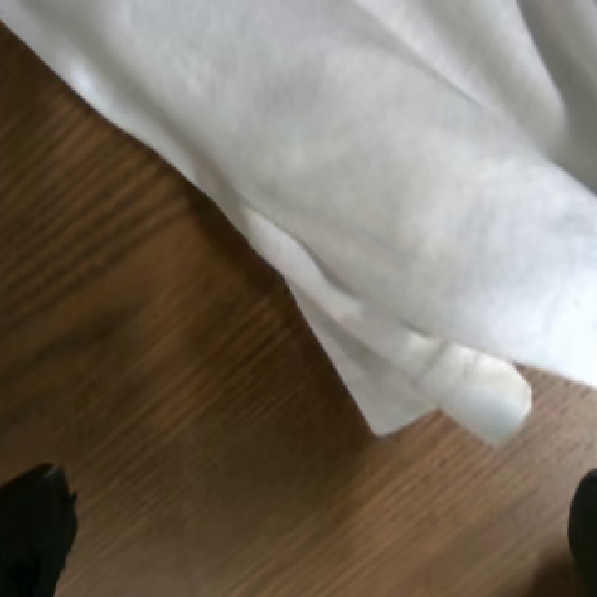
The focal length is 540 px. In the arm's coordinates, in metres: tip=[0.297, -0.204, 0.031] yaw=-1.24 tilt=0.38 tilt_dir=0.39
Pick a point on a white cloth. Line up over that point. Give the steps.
White cloth: pixel (423, 140)
Spot straight below the gripper: (326, 424)
Error right in the image ≈ 0.017 m
Error up in the image ≈ 0.062 m
Image right, in the arm's axes = (cos(yaw), sin(yaw)) = (cos(-1.24), sin(-1.24)) = (0.325, -0.946)
Image up, in the arm's axes = (-sin(yaw), cos(yaw)) = (0.946, 0.325)
Move = error right × image right + error up × image up = 0.017 × (0.325, -0.946) + 0.062 × (0.946, 0.325) = (0.064, 0.004) m
New position = tip + move = (0.297, -0.204) + (0.064, 0.004) = (0.361, -0.200) m
Length of the move = √(0.064² + 0.004²) = 0.064 m
Lined up to begin with (within 0.02 m)? 0.064 ≥ 0.02, so no
